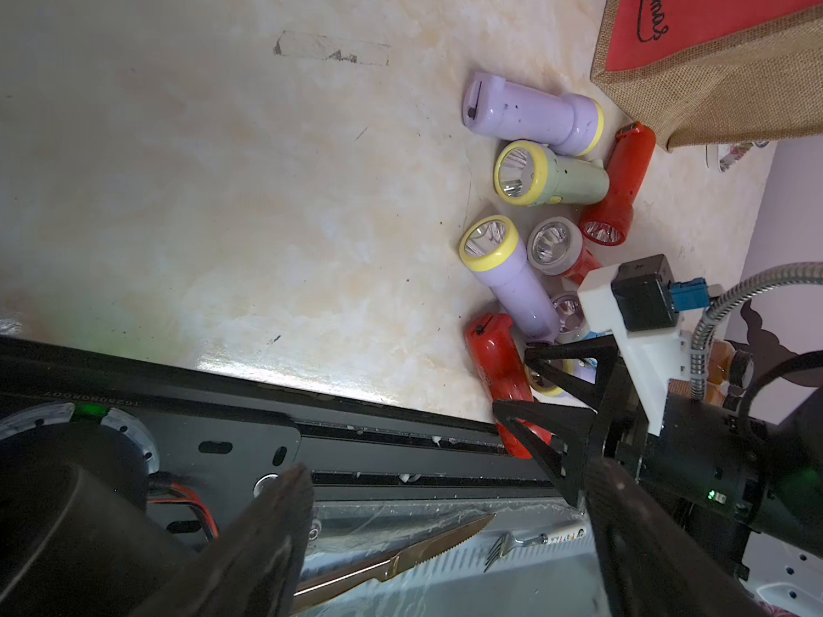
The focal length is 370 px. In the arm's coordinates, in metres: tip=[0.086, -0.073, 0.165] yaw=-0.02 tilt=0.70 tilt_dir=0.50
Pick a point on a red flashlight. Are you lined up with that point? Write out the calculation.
Red flashlight: at (607, 218)
Where the gripper would land, going straight down: (290, 337)
Offset right in the picture ≈ 0.281 m
Offset up in the picture ≈ 0.068 m
Picture right, in the arm's axes = (cos(yaw), sin(yaw)) = (cos(-0.02), sin(-0.02)) = (1.000, -0.020)
Picture up, in the arm's axes = (-sin(yaw), cos(yaw)) = (0.020, 1.000)
Move = offset right × picture right + offset up × picture up = 0.281 × (1.000, -0.020) + 0.068 × (0.020, 1.000) = (0.282, 0.062) m
New position = tip + move = (0.086, -0.073) + (0.282, 0.062) = (0.368, -0.011) m
Length of the move = √(0.282² + 0.062²) = 0.289 m
Lined up (within 0.02 m)? 0.289 ≥ 0.02, so no
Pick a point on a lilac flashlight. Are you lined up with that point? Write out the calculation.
Lilac flashlight: at (508, 110)
Where the gripper would land, going straight down: (290, 337)
Offset right in the picture ≈ 0.142 m
Offset up in the picture ≈ 0.136 m
Picture right, in the arm's axes = (cos(yaw), sin(yaw)) = (cos(-0.02), sin(-0.02)) = (1.000, -0.020)
Picture up, in the arm's axes = (-sin(yaw), cos(yaw)) = (0.020, 1.000)
Move = offset right × picture right + offset up × picture up = 0.142 × (1.000, -0.020) + 0.136 × (0.020, 1.000) = (0.145, 0.133) m
New position = tip + move = (0.086, -0.073) + (0.145, 0.133) = (0.231, 0.060) m
Length of the move = √(0.145² + 0.133²) = 0.197 m
Lined up (within 0.02 m)? 0.197 ≥ 0.02, so no
